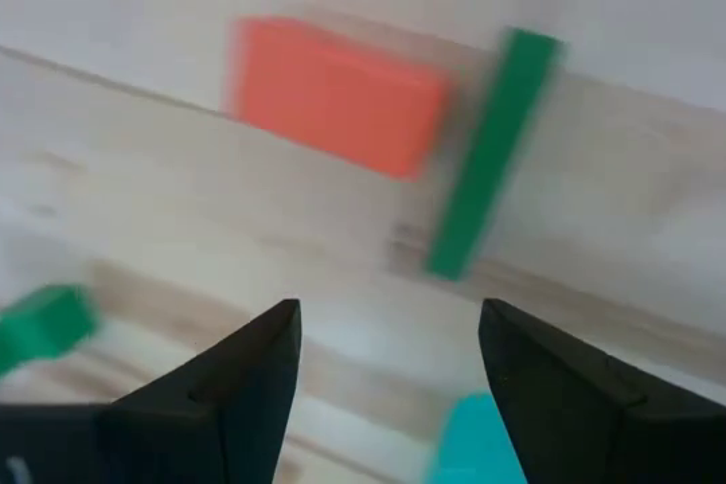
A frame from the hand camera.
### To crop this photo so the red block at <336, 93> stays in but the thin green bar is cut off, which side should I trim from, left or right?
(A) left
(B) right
(B) right

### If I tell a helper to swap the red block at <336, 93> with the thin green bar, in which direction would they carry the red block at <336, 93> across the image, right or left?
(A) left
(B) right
(B) right

